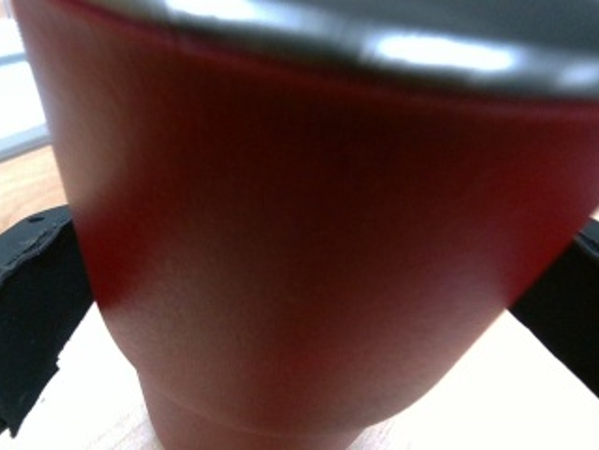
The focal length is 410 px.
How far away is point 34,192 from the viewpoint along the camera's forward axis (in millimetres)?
196

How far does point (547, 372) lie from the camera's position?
0.604 ft

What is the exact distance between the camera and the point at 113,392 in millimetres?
136

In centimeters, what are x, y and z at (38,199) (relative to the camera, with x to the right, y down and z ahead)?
(-13.1, -1.3, 19.3)

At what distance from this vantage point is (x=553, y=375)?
0.183 meters

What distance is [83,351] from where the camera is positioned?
0.473ft

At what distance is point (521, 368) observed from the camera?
18.2 centimetres

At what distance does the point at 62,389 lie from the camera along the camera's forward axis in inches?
5.25

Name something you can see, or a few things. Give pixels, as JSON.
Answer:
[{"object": "cup", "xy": [322, 254]}]

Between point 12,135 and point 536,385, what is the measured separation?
0.962 feet

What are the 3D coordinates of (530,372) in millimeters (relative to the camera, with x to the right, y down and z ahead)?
(99, 64, 182)

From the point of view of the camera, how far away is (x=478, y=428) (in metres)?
0.158

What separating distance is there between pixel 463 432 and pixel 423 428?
0.015 m

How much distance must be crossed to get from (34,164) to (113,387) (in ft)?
0.467
